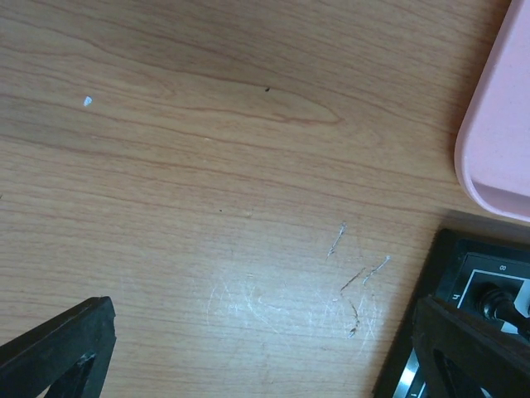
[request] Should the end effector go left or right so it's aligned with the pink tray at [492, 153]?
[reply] Going by the photo, right.
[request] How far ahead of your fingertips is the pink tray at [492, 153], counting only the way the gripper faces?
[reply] Roughly 3.3 inches.
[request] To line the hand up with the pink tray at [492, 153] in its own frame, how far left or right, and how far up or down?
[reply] Move 4.5 inches to the right and 1.0 inches up.
